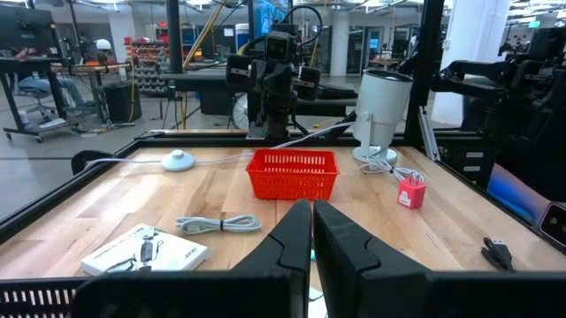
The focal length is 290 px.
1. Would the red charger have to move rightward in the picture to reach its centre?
No.
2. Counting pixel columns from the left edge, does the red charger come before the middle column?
No.
